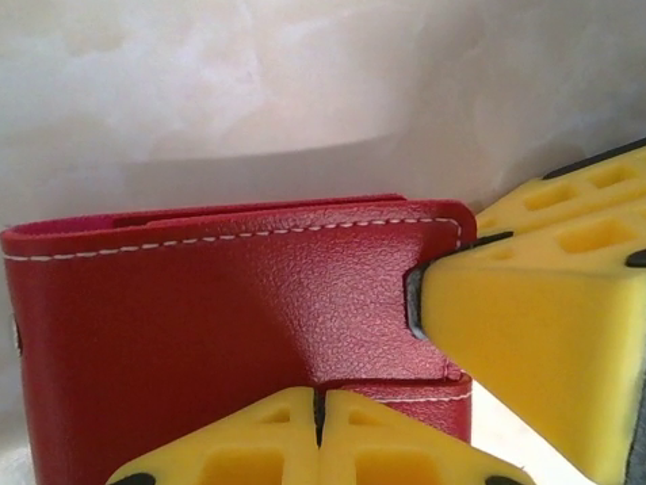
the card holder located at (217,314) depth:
8.5cm
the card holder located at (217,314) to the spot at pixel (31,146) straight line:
4.0cm
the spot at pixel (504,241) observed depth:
9.3cm
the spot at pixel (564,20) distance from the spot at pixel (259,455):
10.7cm
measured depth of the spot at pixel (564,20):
11.5cm
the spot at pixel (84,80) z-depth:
8.5cm
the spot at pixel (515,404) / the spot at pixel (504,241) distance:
2.7cm
